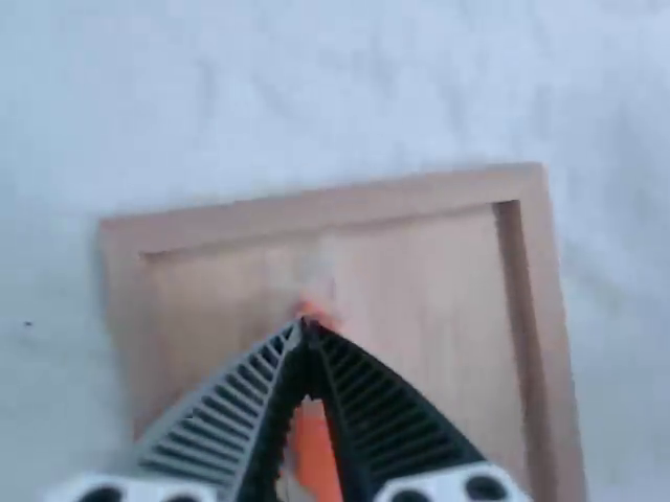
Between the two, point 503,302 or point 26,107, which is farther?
point 503,302

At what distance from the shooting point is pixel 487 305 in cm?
14.3

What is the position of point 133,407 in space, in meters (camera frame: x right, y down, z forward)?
(-0.052, 0.040, 0.124)

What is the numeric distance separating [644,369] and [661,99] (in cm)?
8.8

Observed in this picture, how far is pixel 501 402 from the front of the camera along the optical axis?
145mm

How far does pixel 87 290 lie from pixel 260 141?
0.061m

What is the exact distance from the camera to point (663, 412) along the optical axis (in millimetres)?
155

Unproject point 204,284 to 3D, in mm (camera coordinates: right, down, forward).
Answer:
(-35, 9, 128)

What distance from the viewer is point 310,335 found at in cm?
12.0

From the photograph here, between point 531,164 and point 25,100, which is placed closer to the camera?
point 25,100

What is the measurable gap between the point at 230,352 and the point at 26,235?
0.199 ft

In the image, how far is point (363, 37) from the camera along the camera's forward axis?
0.448ft

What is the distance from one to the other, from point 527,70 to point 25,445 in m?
0.176

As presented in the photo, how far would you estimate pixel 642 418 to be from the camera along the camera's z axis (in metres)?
0.154

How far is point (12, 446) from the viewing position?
123 millimetres

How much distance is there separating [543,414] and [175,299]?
4.50 inches

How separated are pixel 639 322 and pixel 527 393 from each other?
45 mm

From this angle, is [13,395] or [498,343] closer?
[13,395]

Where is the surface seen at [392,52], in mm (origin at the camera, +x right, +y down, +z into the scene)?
(17, -58, 138)

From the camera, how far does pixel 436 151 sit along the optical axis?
141 millimetres

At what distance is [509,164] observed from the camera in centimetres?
14.4
